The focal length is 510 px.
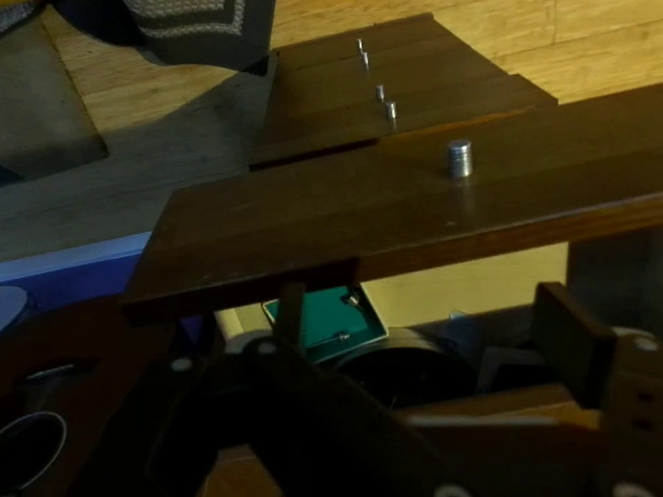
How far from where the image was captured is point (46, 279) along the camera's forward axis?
1.45 meters

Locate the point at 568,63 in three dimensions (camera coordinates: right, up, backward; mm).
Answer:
(579, 454, -1248)

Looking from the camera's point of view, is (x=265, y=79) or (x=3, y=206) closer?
(x=265, y=79)

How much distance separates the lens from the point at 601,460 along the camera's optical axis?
7.7 centimetres

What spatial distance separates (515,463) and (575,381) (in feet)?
0.20

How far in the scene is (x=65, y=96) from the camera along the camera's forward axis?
4.043ft

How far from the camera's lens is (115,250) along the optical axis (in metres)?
1.47

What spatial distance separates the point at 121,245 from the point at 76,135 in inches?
13.24

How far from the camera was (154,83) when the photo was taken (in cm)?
123.6

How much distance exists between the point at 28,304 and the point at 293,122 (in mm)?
783

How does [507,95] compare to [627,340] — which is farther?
[507,95]

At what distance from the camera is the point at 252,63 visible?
3.981ft

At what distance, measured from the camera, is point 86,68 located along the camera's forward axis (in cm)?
120.6

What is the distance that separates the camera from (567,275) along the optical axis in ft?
1.11

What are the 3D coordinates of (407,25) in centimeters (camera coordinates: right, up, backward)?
(16.2, 47.7, -108.8)

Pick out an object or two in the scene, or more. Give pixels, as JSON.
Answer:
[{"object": "metal knob", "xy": [459, 159]}, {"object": "green-lined box", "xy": [322, 315]}]

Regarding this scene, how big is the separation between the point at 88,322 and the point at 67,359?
0.266ft

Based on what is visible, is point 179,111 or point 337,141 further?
point 179,111
